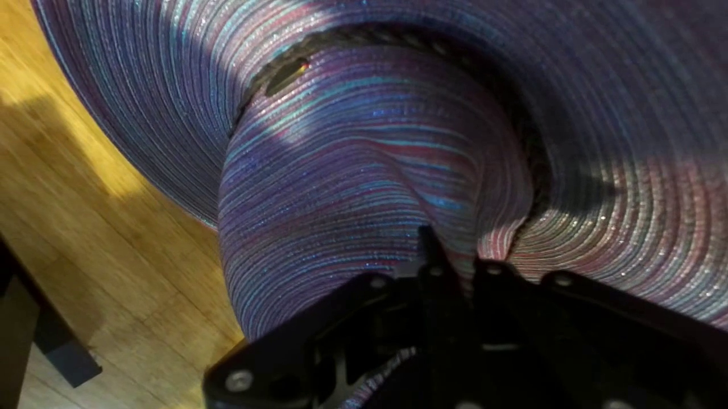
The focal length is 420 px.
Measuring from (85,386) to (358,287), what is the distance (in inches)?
61.99

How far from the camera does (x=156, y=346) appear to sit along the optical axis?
4.612 feet

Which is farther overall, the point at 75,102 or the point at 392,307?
the point at 75,102

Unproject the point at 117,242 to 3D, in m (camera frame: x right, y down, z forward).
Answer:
(-0.766, 0.106, 1.277)

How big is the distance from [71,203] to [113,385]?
0.615 metres

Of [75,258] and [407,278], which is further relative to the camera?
[75,258]

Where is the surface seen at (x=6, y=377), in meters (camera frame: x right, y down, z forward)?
(-0.609, 0.287, 0.704)

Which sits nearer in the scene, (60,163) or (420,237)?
(420,237)

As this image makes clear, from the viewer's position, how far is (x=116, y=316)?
131.8cm

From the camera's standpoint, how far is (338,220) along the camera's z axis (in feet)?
0.522

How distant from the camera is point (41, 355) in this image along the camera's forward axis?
1.217 metres

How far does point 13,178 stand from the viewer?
1.096 meters

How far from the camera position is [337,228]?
160mm

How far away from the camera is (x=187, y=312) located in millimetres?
1441

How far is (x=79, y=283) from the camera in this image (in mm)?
1240

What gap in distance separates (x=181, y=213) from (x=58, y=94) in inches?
18.24

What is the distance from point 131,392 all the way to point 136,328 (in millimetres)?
225

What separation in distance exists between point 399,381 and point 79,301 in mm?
1472

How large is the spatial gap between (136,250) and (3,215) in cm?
33.5

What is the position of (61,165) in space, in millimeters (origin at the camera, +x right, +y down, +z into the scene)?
(-844, -118, 1151)

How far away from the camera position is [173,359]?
4.749 ft
